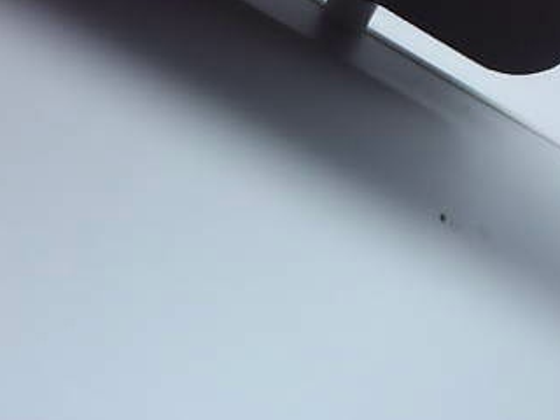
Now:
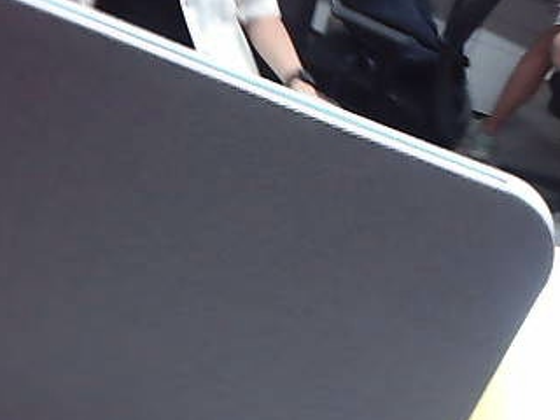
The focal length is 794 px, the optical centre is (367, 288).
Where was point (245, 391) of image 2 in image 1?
out of view
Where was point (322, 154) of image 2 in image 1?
out of view
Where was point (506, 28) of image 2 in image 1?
out of view
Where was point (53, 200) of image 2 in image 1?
out of view
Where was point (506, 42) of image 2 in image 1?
out of view
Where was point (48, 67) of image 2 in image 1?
out of view
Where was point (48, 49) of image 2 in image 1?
out of view
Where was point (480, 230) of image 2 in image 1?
out of view
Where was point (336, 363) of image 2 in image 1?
out of view
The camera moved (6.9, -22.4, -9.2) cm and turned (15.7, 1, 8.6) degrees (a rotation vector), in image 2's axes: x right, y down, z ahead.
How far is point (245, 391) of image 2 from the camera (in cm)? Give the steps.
Same point in image 1: out of view, so can't triangulate
Estimated depth: about 39.6 cm
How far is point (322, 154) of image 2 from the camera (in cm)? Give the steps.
Same point in image 1: out of view, so can't triangulate
Estimated depth: about 32.6 cm
